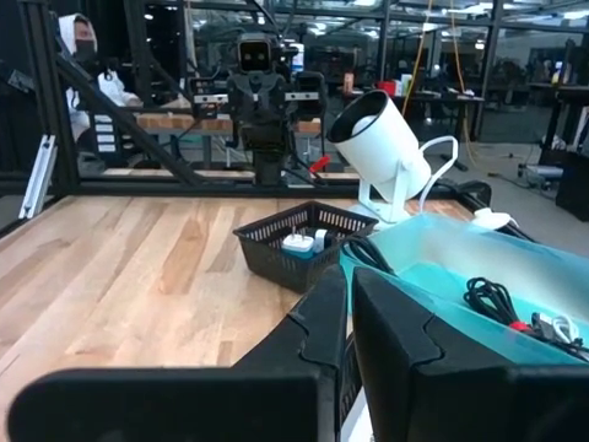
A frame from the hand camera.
In this image, is pixel <111, 259> over 100 cm away from the camera? Yes or no?
No
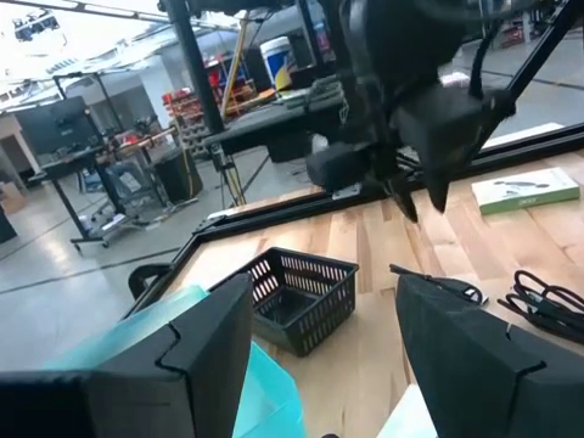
In this image, is pixel <455, 128> over 40 cm away from the camera? Yes or no?
No
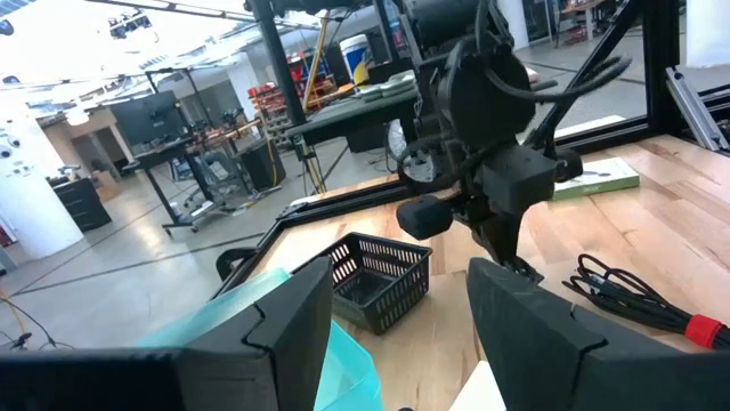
In this image, is pixel <135, 86> over 740 cm away from the camera? Yes or no?
No
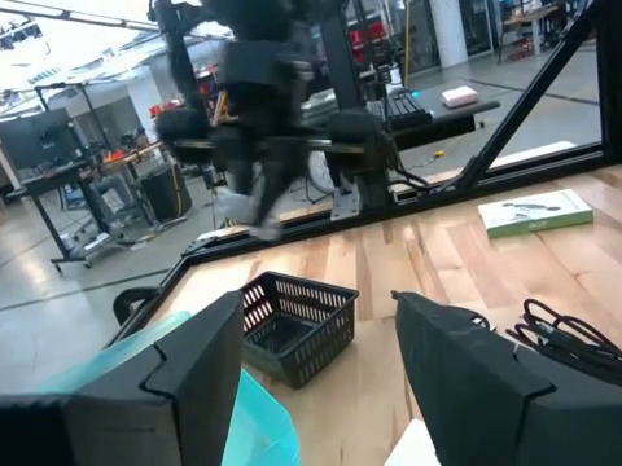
In this image, is pixel <51, 144> over 530 cm away from the camera? Yes or no?
No
